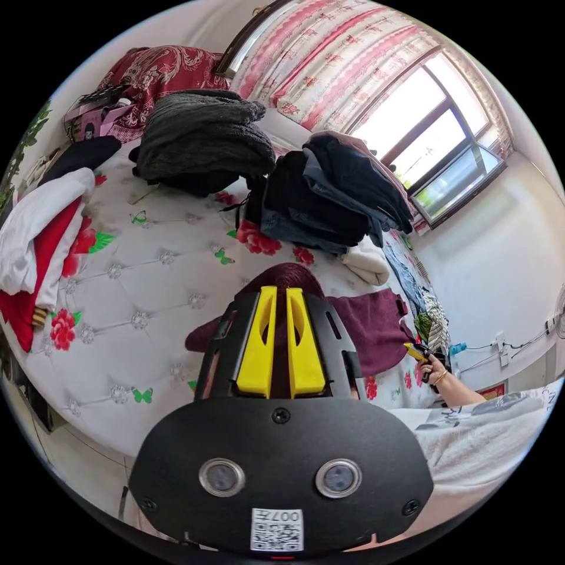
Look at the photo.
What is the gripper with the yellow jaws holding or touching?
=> It seems to be at a maroon garment.
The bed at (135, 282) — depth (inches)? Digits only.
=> 10.4
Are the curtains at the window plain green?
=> No, they're pink and white with a pattern.
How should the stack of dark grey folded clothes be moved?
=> Support it from underneath and keep it level.
